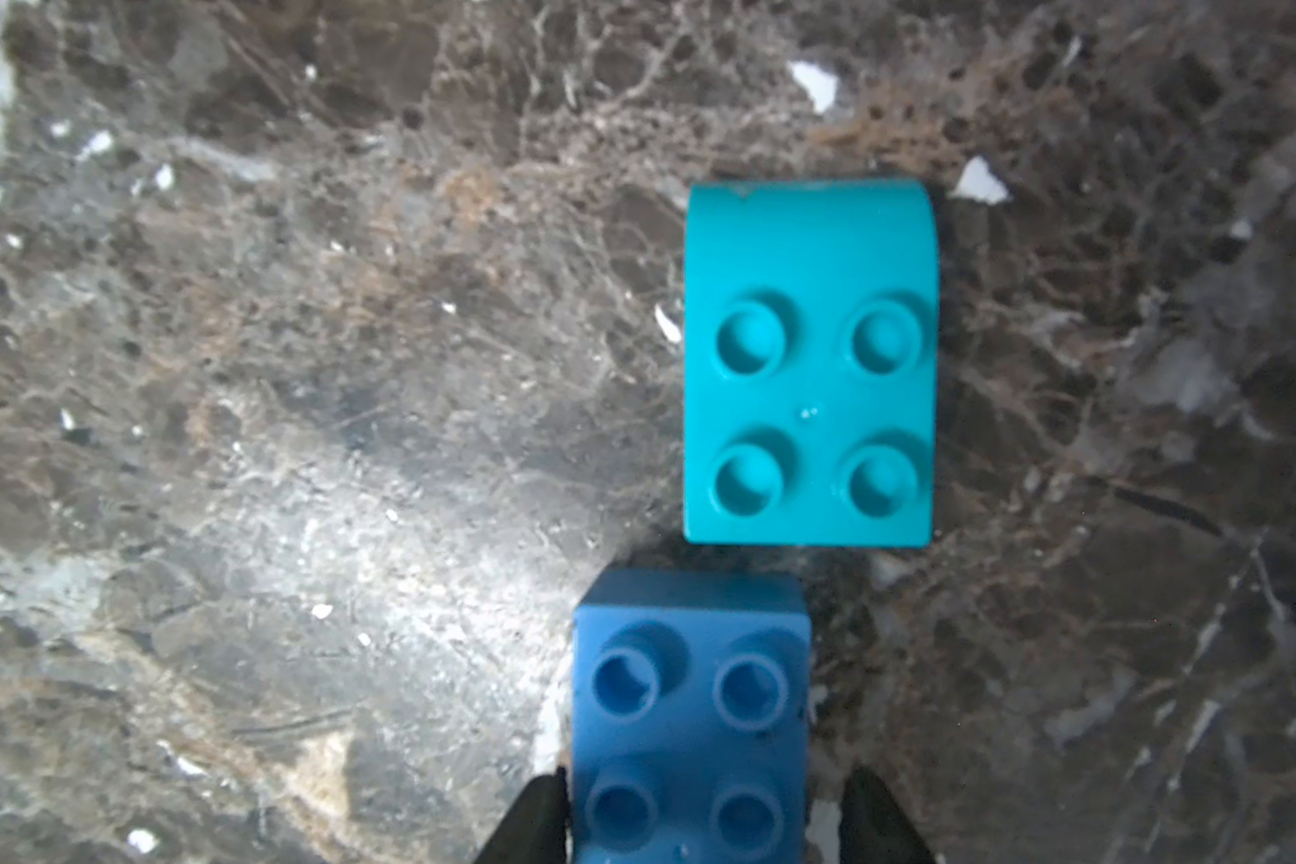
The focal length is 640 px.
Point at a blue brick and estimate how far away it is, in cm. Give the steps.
Position in the image: (692, 648)
Endpoints: (572, 781), (803, 789)
Apparent size = √((803 - 572)² + (789 - 781)²) = 231 px
True size ≈ 3.1 cm
Depth = focal length × true size / apparent size = 640 × 3.1 / 231 = 8.6 cm
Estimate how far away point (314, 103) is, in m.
0.10
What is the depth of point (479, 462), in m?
0.10
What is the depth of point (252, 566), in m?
0.11
